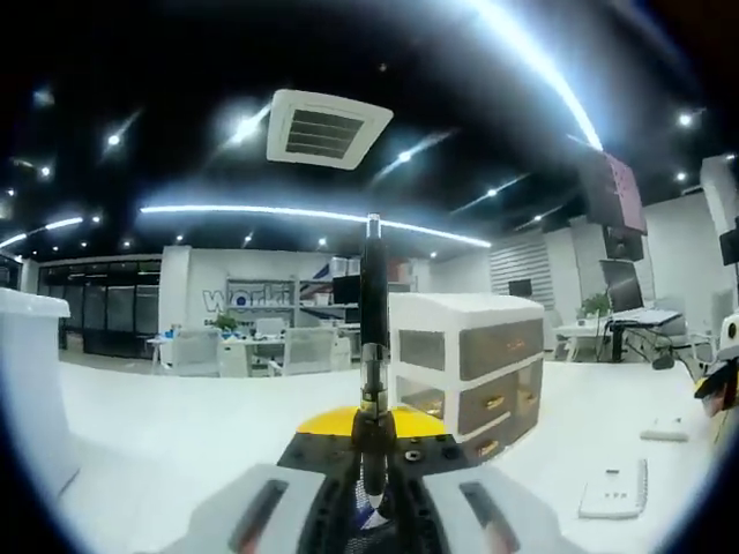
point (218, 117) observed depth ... 1.502m
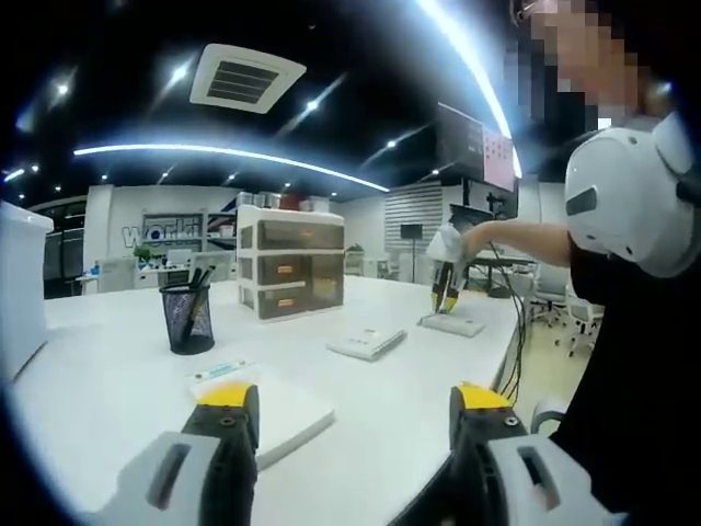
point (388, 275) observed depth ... 4.762m
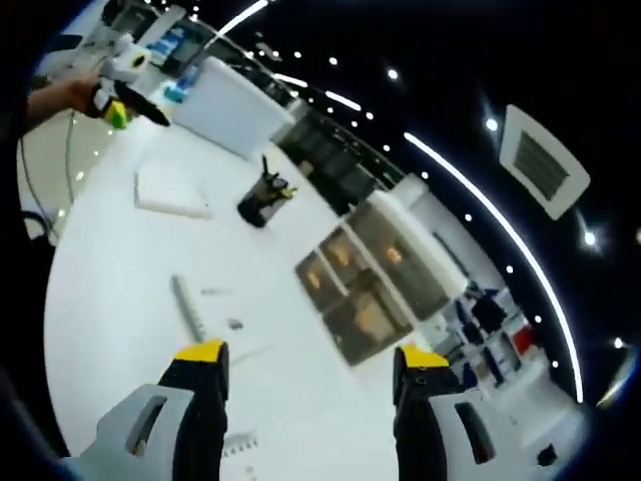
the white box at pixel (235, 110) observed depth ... 0.558m
